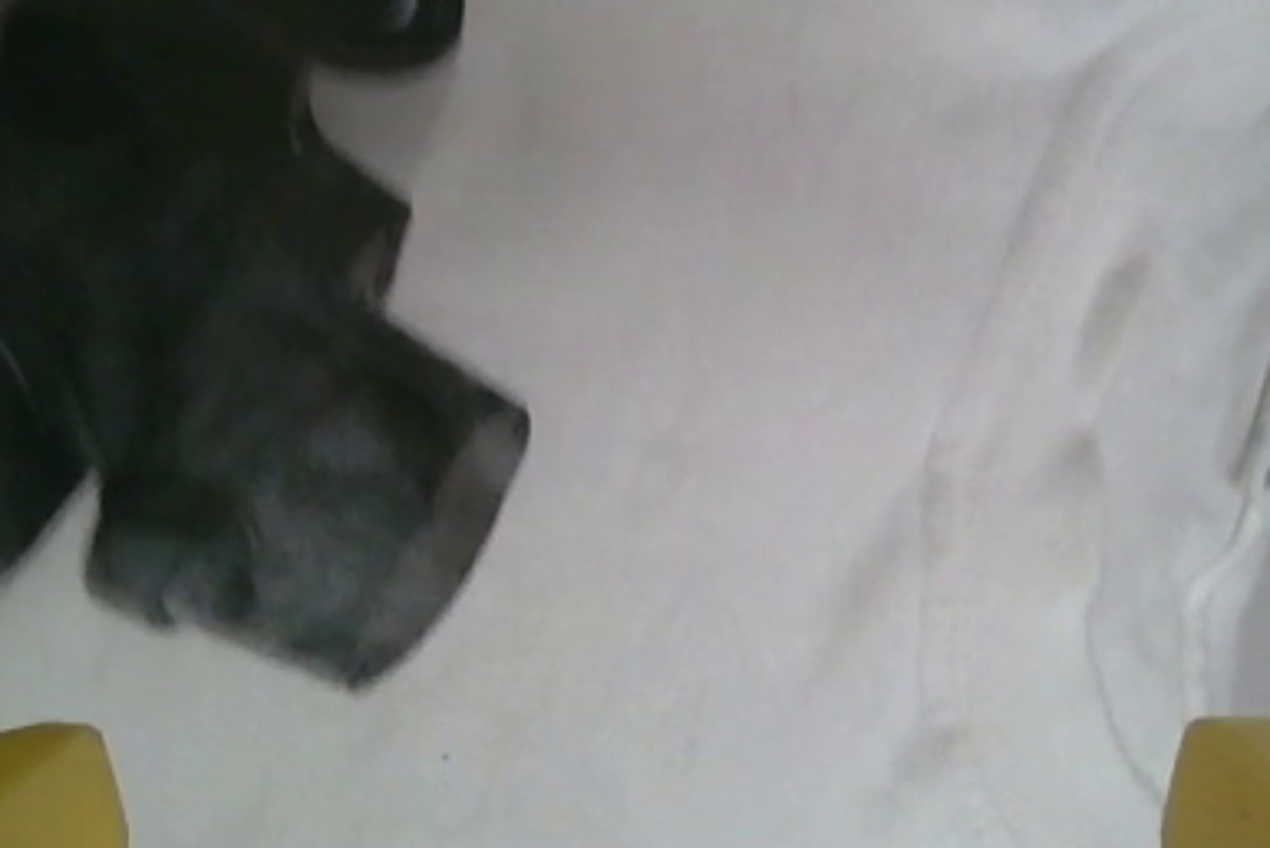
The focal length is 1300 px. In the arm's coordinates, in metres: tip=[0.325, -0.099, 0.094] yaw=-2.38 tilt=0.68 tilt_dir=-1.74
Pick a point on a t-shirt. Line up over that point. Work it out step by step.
T-shirt: at (885, 341)
Going straight down, the gripper lands at: (306, 567)
Offset right in the image ≈ 0.092 m
Offset up in the image ≈ 0.021 m
Image right, in the arm's axes = (cos(yaw), sin(yaw)) = (cos(-2.38), sin(-2.38)) = (-0.724, -0.690)
Image up, in the arm's axes = (-sin(yaw), cos(yaw)) = (0.690, -0.724)
Move = offset right × image right + offset up × image up = 0.092 × (-0.724, -0.690) + 0.021 × (0.690, -0.724) = (-0.052, -0.079) m
New position = tip + move = (0.325, -0.099) + (-0.052, -0.079) = (0.273, -0.178) m
Distance to move = √((-0.052)² + (-0.079)²) = 0.095 m
Already lined up (within 0.02 m)? 0.095 ≥ 0.02, so no
